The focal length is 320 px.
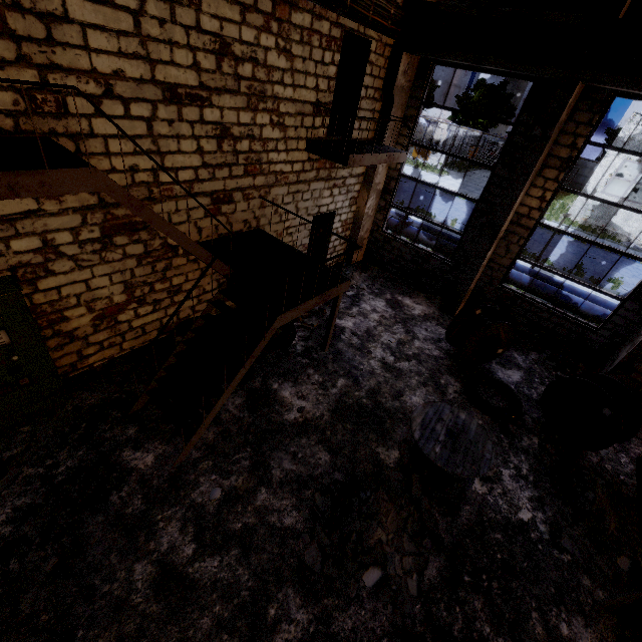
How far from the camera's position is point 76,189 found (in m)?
3.78

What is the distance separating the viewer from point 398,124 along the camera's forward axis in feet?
30.9

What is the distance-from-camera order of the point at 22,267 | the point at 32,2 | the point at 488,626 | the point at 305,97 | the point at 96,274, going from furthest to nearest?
the point at 305,97, the point at 96,274, the point at 22,267, the point at 488,626, the point at 32,2

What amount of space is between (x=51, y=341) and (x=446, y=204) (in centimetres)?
2549

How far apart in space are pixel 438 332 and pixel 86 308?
9029 millimetres

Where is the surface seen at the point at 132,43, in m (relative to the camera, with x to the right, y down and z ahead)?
(-2.70, -3.98, 4.61)

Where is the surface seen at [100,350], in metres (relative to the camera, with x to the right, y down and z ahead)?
(-4.58, 0.62, 6.67)

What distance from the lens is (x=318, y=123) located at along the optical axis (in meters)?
8.11

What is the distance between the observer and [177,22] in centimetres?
487

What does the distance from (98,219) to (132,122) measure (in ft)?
5.41

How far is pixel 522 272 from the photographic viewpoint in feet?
44.0

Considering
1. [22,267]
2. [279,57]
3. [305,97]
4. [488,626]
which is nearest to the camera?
[488,626]

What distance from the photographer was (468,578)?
16.1 ft

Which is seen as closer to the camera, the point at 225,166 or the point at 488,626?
the point at 488,626

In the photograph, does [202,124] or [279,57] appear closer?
[202,124]

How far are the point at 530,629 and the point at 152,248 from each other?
8808mm

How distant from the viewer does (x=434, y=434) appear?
6.02 metres

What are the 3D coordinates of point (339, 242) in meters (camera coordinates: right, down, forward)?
(0.69, -2.91, 11.87)

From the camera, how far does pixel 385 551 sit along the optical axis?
494cm

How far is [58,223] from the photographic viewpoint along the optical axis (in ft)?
16.4

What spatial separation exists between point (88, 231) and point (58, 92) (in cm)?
193

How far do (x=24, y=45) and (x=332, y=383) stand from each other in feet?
23.5

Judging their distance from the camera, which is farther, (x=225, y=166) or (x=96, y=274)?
(x=225, y=166)
